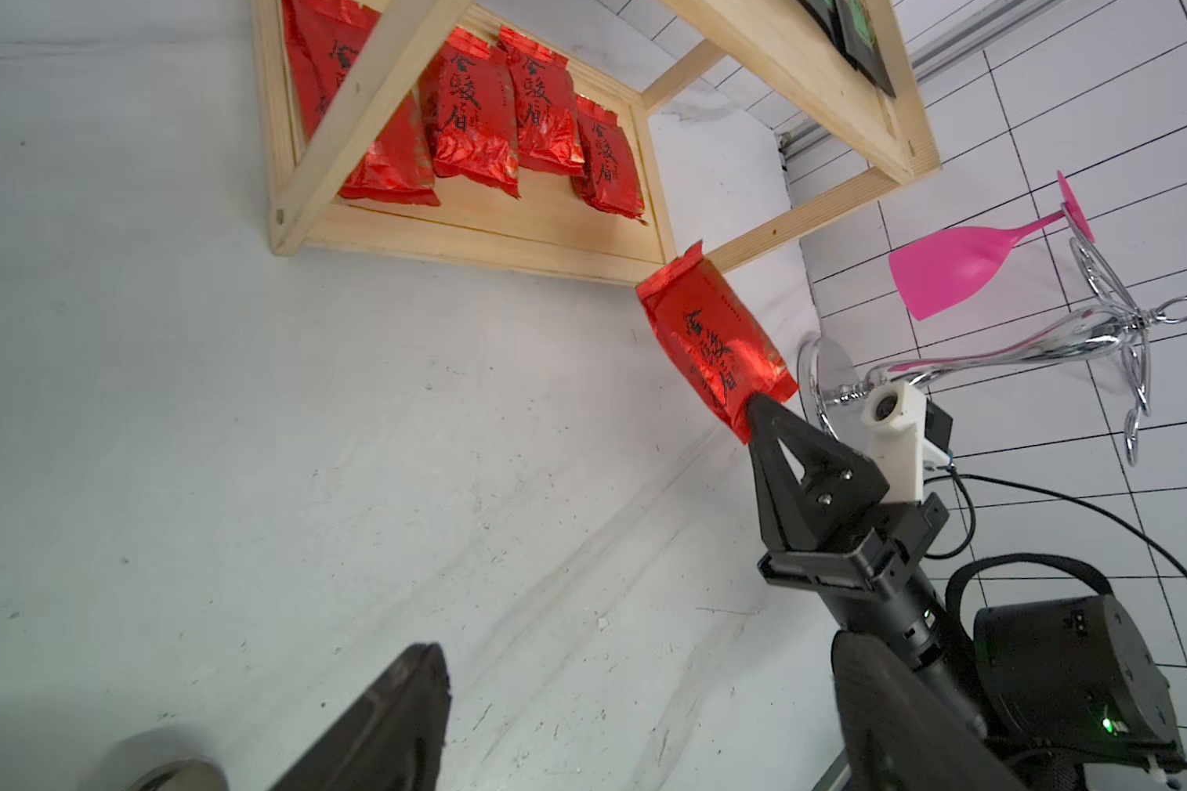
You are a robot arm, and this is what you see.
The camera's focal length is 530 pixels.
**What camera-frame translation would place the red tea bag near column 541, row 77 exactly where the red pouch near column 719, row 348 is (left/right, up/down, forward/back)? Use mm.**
right: 108 / down: 173 / back: 68

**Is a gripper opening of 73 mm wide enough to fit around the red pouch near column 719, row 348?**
Yes.

